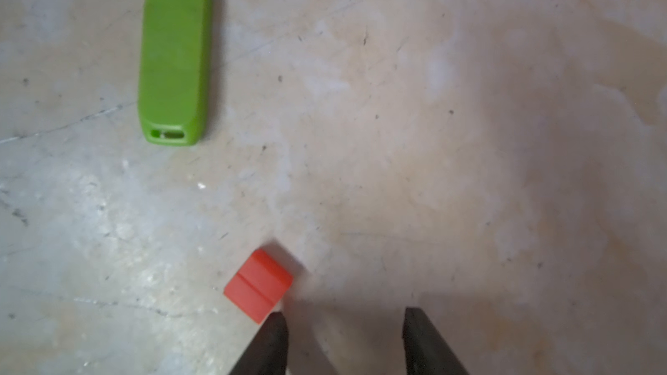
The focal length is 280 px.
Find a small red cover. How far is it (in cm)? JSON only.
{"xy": [259, 284], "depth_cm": 9.3}
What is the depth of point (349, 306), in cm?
10.1
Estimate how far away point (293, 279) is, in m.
0.100
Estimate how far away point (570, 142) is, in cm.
10.8
